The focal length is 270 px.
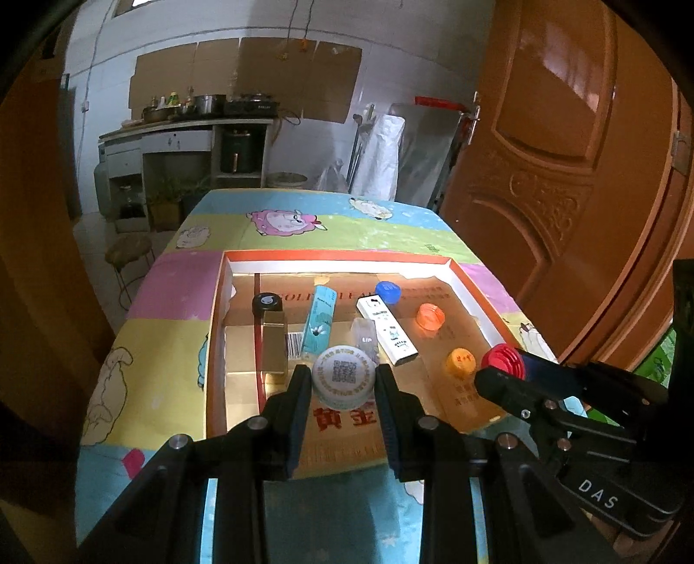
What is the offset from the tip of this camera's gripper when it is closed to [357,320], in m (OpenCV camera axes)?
(0.012, -0.019, 0.107)

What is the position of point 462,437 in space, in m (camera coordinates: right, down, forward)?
(0.038, 0.043, 0.072)

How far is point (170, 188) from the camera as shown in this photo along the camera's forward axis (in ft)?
4.634

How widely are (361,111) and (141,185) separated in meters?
1.680

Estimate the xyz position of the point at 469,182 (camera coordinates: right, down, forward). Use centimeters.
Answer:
(48.7, -46.6, 87.3)

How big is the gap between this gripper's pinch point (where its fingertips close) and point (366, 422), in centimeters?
8.4

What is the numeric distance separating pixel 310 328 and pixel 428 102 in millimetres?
1649

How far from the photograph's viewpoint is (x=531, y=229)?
23.10 inches

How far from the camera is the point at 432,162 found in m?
1.285

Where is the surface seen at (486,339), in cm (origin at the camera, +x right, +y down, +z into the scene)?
(17.1, 4.3, 28.4)

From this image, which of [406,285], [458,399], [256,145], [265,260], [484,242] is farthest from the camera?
[256,145]

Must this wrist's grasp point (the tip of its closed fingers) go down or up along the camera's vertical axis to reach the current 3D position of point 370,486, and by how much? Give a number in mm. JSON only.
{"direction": "down", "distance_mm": 92}

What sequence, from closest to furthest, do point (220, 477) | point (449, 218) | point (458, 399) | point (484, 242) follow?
1. point (220, 477)
2. point (458, 399)
3. point (484, 242)
4. point (449, 218)

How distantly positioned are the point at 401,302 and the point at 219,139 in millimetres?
1568

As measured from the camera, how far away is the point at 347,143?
1794 millimetres

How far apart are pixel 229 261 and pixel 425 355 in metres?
0.230

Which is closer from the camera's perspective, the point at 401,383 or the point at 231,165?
the point at 401,383

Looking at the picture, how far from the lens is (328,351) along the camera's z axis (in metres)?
0.123

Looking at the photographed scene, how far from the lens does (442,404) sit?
8.36 inches

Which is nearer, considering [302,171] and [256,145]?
[256,145]

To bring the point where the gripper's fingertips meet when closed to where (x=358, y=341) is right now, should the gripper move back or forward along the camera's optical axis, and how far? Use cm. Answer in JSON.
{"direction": "forward", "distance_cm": 9.0}

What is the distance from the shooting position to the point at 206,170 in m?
1.417

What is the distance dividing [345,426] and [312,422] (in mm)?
25

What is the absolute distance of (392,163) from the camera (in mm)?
1266

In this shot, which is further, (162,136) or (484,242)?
(162,136)

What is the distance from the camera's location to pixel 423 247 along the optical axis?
0.439 m

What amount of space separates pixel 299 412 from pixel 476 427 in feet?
0.602
